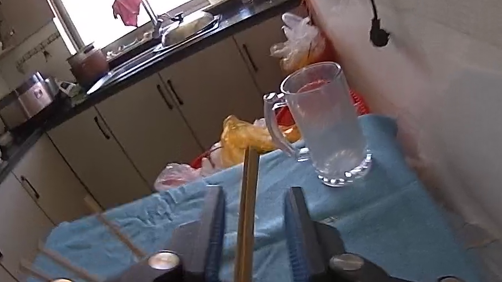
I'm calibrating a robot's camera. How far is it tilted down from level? About 29°
